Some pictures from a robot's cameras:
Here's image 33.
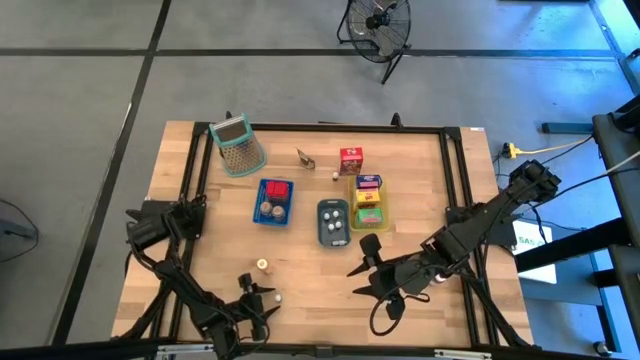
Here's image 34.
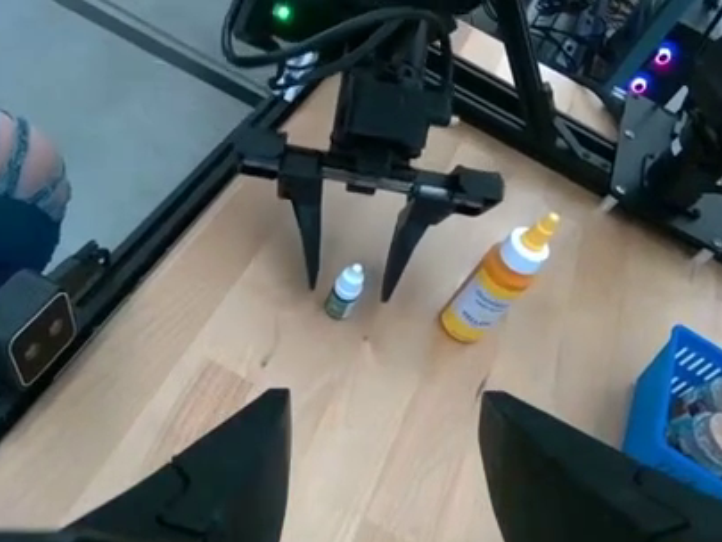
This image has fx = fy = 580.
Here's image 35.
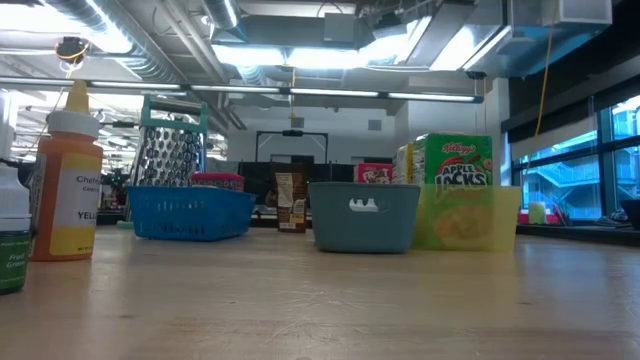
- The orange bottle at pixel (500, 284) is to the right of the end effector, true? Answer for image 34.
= yes
